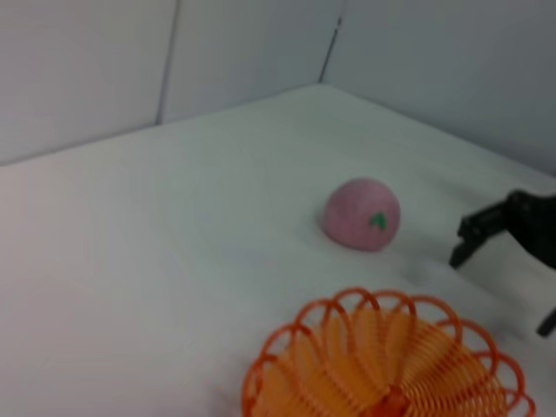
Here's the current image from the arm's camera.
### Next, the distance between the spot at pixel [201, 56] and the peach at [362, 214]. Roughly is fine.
Approx. 250 mm

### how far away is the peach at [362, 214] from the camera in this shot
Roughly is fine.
Approx. 419 mm

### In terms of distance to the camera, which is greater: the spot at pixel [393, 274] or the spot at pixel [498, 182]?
The spot at pixel [498, 182]

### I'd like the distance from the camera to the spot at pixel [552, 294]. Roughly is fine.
Approx. 458 mm

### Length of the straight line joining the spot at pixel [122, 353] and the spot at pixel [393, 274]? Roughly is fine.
Approx. 223 mm

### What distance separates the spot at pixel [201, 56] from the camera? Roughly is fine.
Approx. 545 mm

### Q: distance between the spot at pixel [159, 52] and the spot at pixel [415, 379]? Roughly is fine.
Approx. 355 mm

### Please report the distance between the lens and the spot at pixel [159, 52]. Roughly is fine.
Approx. 489 mm

